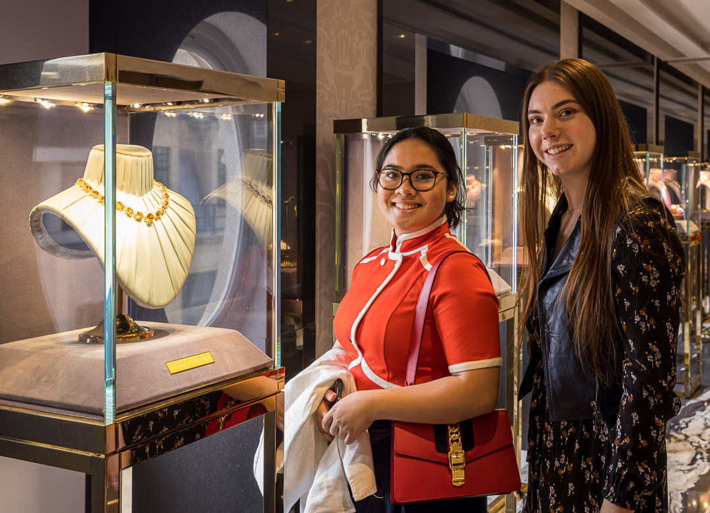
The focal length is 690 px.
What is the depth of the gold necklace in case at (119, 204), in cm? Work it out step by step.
Opposite edges: (76, 184), (167, 188)
True size ≈ 15.3 cm
Apparent size = √((167 - 76)² + (188 - 184)²) = 91 px
Depth = focal length · true size / apparent size = 690 · 15.3 / 91 = 116.0 cm
